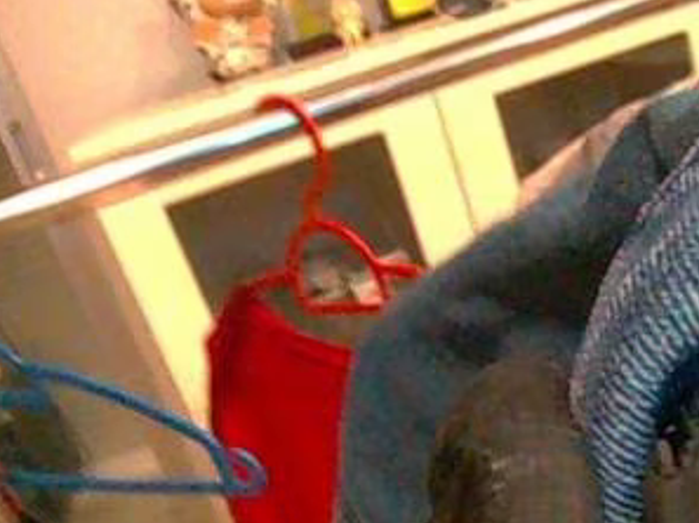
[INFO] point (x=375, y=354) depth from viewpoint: 15 centimetres
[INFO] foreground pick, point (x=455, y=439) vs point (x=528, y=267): Point (x=455, y=439)
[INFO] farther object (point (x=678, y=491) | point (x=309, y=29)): Point (x=309, y=29)
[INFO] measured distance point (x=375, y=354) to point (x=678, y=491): 8 centimetres
